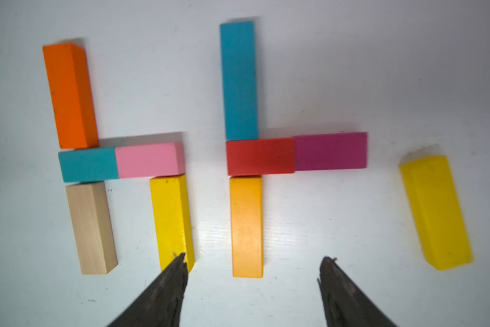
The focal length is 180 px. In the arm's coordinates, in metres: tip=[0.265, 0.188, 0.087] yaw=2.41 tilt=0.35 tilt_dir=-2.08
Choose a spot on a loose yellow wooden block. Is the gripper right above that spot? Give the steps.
Loose yellow wooden block: at (436, 212)
Spot straight below the gripper: (254, 213)
Offset right in the picture ~ 0.150 m
Offset up in the picture ~ 0.007 m
Picture right, in the arm's axes = (cos(yaw), sin(yaw)) = (cos(2.41), sin(2.41)) = (-0.744, 0.668)
Picture up, in the arm's axes = (-sin(yaw), cos(yaw)) = (-0.668, -0.744)
Move = offset right * picture right + offset up * picture up = 0.150 * (-0.744, 0.668) + 0.007 * (-0.668, -0.744) = (-0.116, 0.095) m
Goal = tip + move = (0.265, 0.188) + (-0.116, 0.095) = (0.149, 0.283) m
Distance to move = sqrt((-0.116)**2 + 0.095**2) = 0.150 m
Lined up (within 0.02 m)? 0.150 >= 0.02, so no
